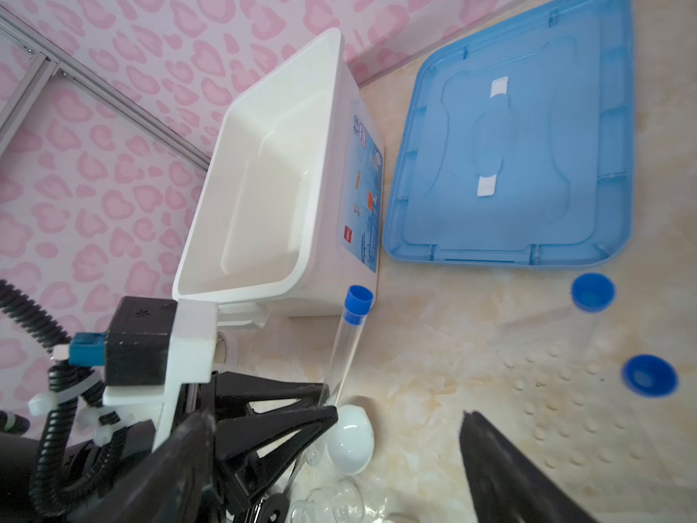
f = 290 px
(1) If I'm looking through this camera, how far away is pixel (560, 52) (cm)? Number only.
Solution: 36.7
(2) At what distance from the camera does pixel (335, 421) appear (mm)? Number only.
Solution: 202
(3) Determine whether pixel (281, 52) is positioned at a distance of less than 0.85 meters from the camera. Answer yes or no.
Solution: Yes
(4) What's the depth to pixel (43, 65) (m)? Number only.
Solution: 0.595
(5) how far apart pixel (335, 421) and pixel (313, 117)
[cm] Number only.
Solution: 41.3
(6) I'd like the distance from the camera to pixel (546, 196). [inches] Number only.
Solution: 12.6
